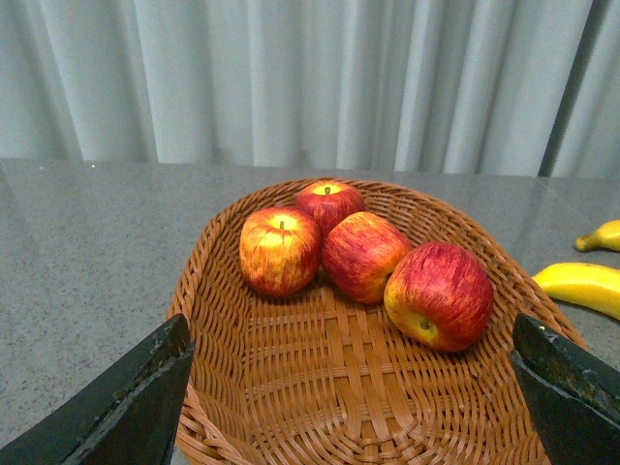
What's the camera depth reading for point column 118, row 300? [cm]
Answer:
34 centimeters
How far away does the apples at column 442, row 294 sit from the point where this was shot? [cm]
Answer:
24 centimeters
how far away is point column 25, row 273 from the camera in this shot
[cm]
Answer:
37 centimeters
